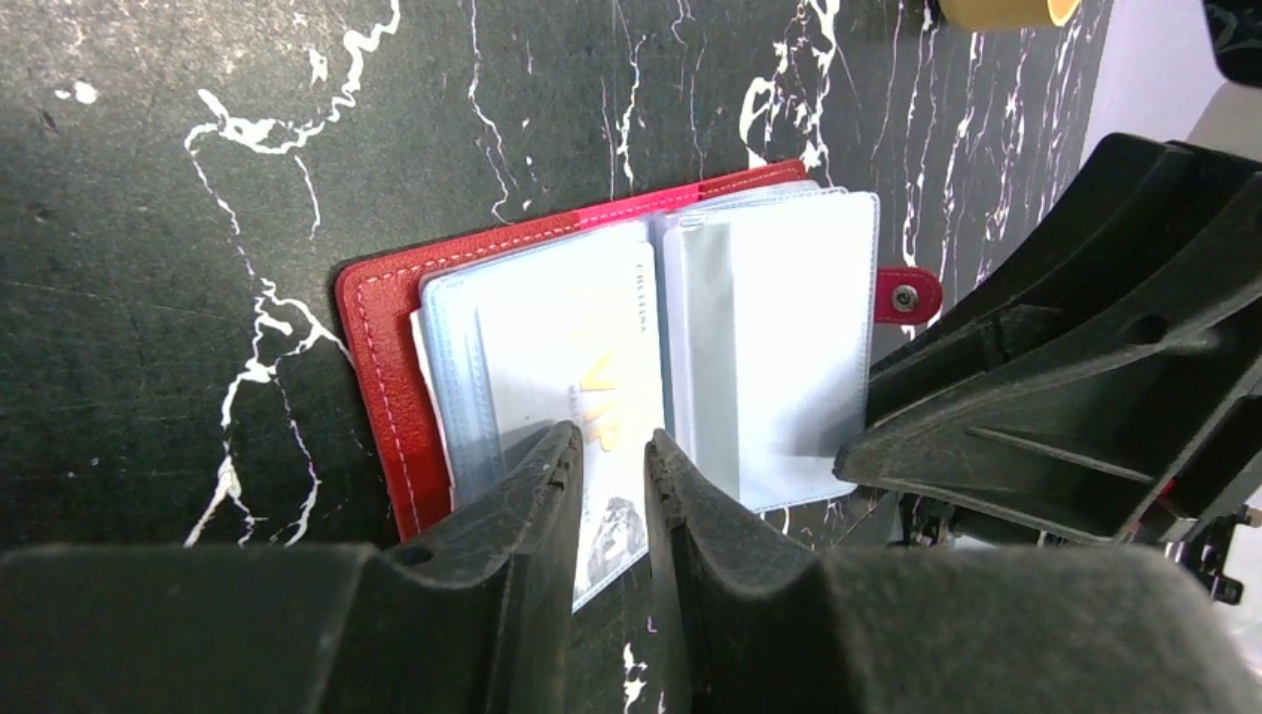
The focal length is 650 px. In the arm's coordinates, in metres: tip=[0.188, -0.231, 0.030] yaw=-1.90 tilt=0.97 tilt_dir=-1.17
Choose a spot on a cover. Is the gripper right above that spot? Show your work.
Cover: pixel (380, 342)
Going straight down, the gripper lands at: (581, 429)
Gap right in the picture ~ -0.046 m
Gap up in the picture ~ 0.029 m
Picture right, in the arm's axes = (cos(yaw), sin(yaw)) = (cos(-1.90), sin(-1.90)) = (-0.323, -0.946)
Picture up, in the arm's axes = (-sin(yaw), cos(yaw)) = (0.946, -0.323)
Move = gap right * picture right + gap up * picture up = -0.046 * (-0.323, -0.946) + 0.029 * (0.946, -0.323) = (0.042, 0.034) m
Goal = tip + move = (0.188, -0.231) + (0.042, 0.034) = (0.230, -0.197) m
Length of the move = sqrt(0.042**2 + 0.034**2) = 0.054 m
Lined up (within 0.02 m)? 0.054 >= 0.02, so no
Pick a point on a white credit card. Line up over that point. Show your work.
White credit card: pixel (573, 319)
Going straight down, the gripper lands at: (581, 429)
Gap right in the picture ~ -0.002 m
Gap up in the picture ~ 0.027 m
Picture right, in the arm's axes = (cos(yaw), sin(yaw)) = (cos(-1.90), sin(-1.90)) = (-0.323, -0.946)
Picture up, in the arm's axes = (-sin(yaw), cos(yaw)) = (0.946, -0.323)
Move = gap right * picture right + gap up * picture up = -0.002 * (-0.323, -0.946) + 0.027 * (0.946, -0.323) = (0.026, -0.007) m
Goal = tip + move = (0.188, -0.231) + (0.026, -0.007) = (0.214, -0.238) m
Length of the move = sqrt(0.026**2 + (-0.007)**2) = 0.027 m
Lined up already (within 0.02 m)? 0.027 >= 0.02, so no
